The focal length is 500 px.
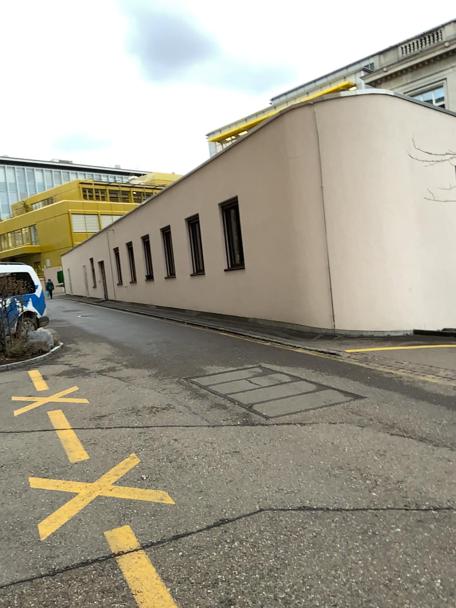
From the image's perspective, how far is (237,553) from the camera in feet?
8.27

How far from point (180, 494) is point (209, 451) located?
72 cm

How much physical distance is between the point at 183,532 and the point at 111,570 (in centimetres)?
43

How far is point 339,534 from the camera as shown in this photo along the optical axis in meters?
2.64

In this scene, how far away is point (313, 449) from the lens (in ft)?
12.6

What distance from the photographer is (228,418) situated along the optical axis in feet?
15.6

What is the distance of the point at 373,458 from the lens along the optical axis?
359cm

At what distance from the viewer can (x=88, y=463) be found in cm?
380

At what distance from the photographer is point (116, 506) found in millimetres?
3025

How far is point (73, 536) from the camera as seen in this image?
2.76 meters

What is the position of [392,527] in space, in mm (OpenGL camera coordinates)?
(879, -1225, -2688)

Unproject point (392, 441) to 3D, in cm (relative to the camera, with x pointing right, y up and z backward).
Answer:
(127, -111, -388)

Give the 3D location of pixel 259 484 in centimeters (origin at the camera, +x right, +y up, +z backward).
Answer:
(21, -122, -330)

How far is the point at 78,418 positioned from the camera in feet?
16.2
